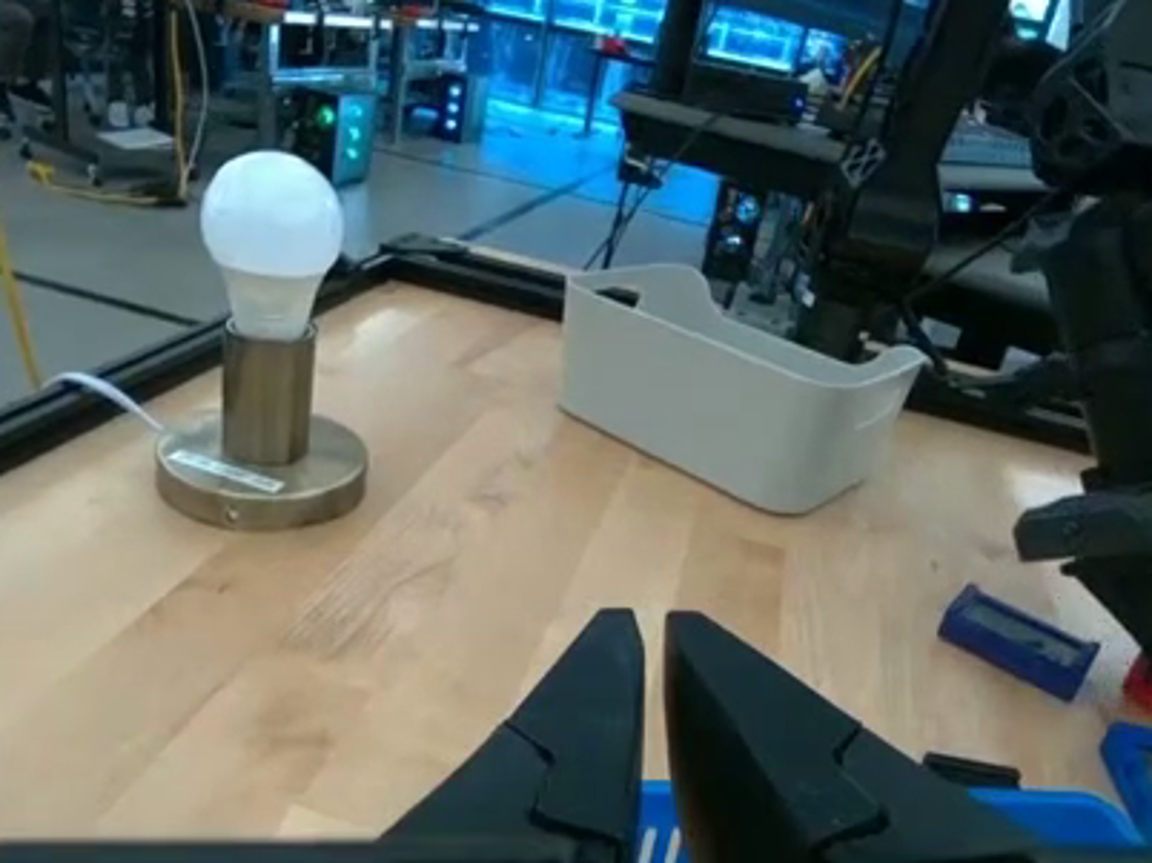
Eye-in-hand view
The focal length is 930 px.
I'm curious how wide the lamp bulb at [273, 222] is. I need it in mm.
54 mm

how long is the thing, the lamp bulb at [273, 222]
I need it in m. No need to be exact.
0.08 m

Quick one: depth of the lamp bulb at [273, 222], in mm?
381 mm

